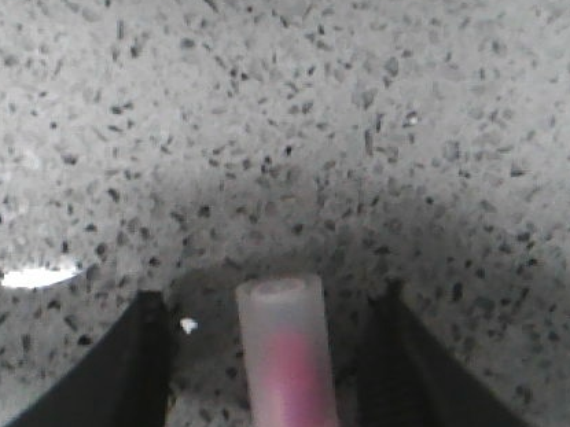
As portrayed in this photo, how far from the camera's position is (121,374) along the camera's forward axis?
0.087 metres

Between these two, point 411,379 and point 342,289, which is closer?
point 411,379

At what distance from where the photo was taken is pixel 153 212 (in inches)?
4.85

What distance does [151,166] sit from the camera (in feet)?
0.400

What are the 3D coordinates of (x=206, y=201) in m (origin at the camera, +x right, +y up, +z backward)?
(-0.014, 0.002, -0.123)

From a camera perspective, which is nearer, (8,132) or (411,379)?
(411,379)

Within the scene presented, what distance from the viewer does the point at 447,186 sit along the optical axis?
0.124 metres

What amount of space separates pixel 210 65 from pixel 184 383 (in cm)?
5.9

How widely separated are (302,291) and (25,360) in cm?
5.3

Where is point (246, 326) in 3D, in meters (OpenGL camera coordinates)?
(-0.007, -0.019, -0.120)

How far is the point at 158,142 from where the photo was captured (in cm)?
12.1

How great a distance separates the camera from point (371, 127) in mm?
122

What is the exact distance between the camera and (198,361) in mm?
128

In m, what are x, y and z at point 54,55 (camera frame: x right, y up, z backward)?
(-0.041, 0.028, -0.118)

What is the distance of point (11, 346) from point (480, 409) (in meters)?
0.085

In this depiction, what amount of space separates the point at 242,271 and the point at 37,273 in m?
0.037

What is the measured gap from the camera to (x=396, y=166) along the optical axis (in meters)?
0.123

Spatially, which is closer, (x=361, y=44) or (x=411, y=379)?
(x=411, y=379)

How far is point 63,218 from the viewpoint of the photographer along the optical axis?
0.123 meters

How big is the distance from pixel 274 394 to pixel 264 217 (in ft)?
0.100

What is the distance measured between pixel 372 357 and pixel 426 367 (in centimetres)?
1.7
